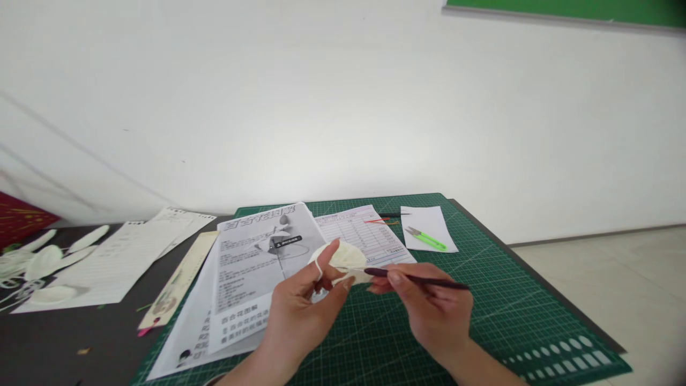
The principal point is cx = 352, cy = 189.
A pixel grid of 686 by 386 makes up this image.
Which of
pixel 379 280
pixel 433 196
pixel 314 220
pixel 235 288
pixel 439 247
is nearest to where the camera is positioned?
pixel 379 280

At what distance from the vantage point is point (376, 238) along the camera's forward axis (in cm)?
38.0

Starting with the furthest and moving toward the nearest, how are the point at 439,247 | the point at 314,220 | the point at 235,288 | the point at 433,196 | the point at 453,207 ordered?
the point at 433,196 → the point at 453,207 → the point at 314,220 → the point at 439,247 → the point at 235,288

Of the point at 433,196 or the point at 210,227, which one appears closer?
the point at 210,227

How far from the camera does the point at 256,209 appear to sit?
0.45 meters

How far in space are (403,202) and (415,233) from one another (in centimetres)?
13.7

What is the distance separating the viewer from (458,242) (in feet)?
1.24

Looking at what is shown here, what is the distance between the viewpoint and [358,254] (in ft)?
1.00

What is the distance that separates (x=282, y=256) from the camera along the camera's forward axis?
0.34 m

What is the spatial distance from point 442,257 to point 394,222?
5.30 inches

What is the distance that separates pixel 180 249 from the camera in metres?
0.35

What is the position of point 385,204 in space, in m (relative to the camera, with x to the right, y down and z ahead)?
(0.095, 0.057, 0.483)

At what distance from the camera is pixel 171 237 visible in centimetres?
37.4

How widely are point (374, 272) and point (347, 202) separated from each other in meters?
0.31

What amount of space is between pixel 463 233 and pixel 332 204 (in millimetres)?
339

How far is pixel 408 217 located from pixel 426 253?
11.3cm

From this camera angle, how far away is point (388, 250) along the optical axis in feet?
1.17

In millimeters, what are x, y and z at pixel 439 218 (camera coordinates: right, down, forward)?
(217, 94, 419)

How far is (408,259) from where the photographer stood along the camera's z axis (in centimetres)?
33.8

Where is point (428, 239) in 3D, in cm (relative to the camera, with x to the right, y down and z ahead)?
(16.9, 14.5, 37.6)

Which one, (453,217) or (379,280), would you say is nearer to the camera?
(379,280)

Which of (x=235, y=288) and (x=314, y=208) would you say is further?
(x=314, y=208)

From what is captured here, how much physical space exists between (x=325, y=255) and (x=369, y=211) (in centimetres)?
27.8
